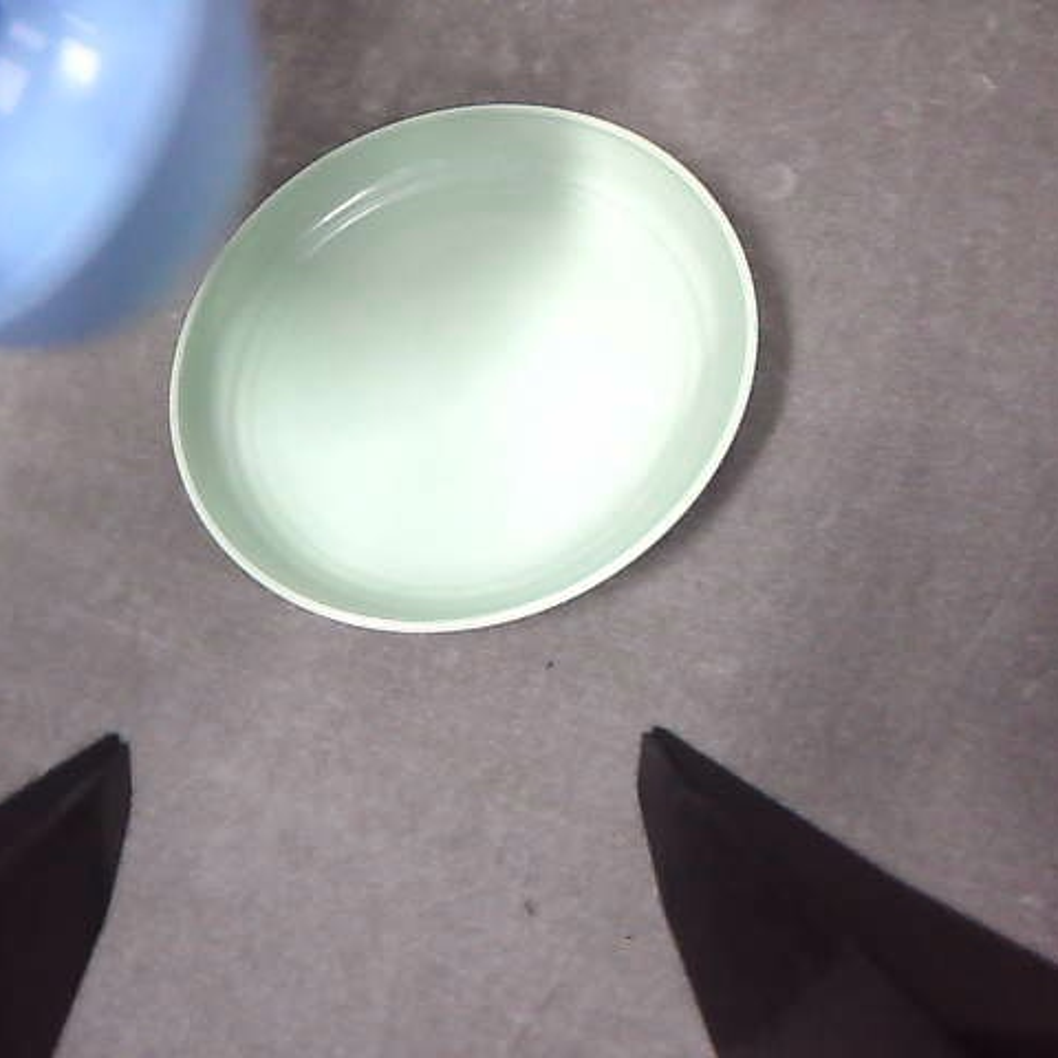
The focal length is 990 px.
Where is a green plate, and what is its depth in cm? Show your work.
Position in the image: (466, 364)
Endpoints: (193, 504), (735, 233)
Span in pixels = sqrt((735 - 193)^2 + (504 - 233)^2) = 606 px
Actual span ≈ 19.7 cm
Distance from the camera = focal length * actual span / span in pixels = 990 * 19.7 / 606 = 32.2 cm
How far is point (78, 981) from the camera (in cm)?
10.7
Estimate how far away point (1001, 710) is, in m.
0.271
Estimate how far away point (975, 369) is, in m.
0.307
